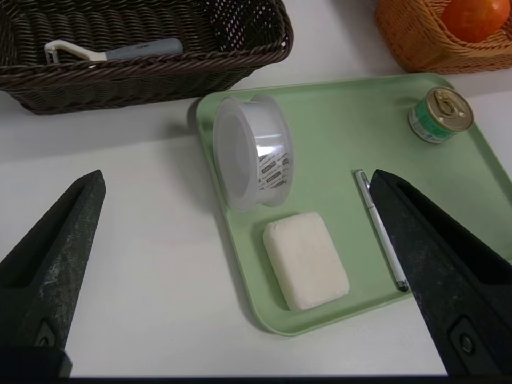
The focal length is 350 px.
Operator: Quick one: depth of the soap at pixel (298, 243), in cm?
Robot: about 32.5 cm
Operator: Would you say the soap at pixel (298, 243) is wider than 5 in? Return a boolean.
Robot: false
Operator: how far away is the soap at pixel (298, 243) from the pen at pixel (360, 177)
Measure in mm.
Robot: about 132 mm
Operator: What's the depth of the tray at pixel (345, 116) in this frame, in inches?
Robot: about 17.0 in
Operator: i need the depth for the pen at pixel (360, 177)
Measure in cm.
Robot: about 39.5 cm
